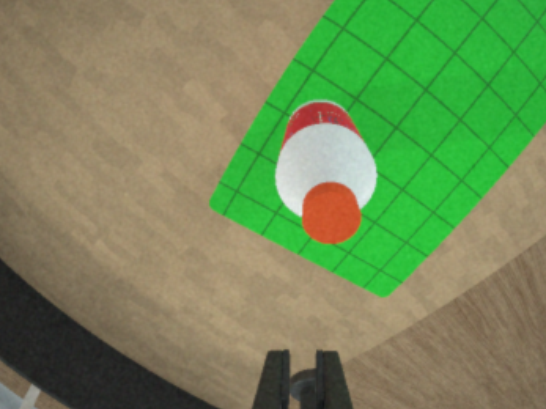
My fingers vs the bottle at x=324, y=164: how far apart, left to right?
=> 1.2 centimetres to the right
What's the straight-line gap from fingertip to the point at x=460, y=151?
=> 30.0 centimetres
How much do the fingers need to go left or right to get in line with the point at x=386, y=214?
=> 8.9 centimetres to the right
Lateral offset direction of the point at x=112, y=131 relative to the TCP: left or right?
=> left
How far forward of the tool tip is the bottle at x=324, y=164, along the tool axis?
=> 10.6 centimetres
